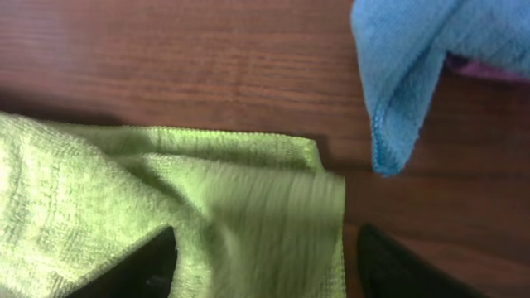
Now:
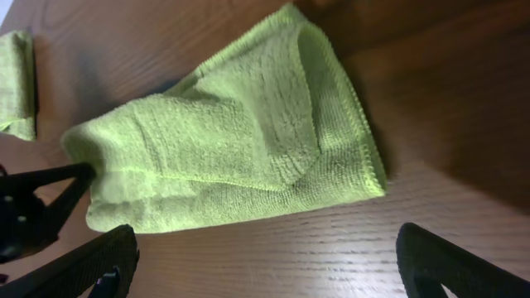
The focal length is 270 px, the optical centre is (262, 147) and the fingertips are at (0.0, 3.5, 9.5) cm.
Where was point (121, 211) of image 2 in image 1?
out of view
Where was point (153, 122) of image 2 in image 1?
[51, 171]
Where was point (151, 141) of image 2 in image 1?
[27, 192]
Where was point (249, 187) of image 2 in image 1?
out of view
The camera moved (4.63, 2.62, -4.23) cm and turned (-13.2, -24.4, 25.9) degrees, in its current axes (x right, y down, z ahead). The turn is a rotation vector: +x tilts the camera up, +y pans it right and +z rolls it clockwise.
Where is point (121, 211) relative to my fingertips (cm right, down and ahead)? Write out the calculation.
Match in image 1: out of view, so can't triangulate
Estimated depth ≈ 25.4 cm
Right of the camera ≈ -13.4 cm
Down from the camera ≈ 6.1 cm
From the fingertips = (right, down, depth) - fingertips = (-13.4, 6.1, 25.4) - (0.0, 3.5, 9.5) = (-13.4, 2.6, 15.9) cm
Would closing now pinch that exact spot? no
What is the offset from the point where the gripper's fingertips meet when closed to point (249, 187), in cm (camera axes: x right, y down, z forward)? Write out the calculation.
Match in image 1: out of view, so can't triangulate
Estimated depth ≈ 16.4 cm
Right of the camera = (x - centre x) · depth / focal length = (249 - 262) · 16.4 / 270 = -0.8 cm
Down from the camera = (y - centre y) · depth / focal length = (187 - 147) · 16.4 / 270 = 2.4 cm
From the fingertips = (right, down, depth) - fingertips = (-0.8, 2.4, 16.4) - (0.0, 3.5, 9.5) = (-0.8, -1.1, 6.9) cm
Would closing now pinch that exact spot? no
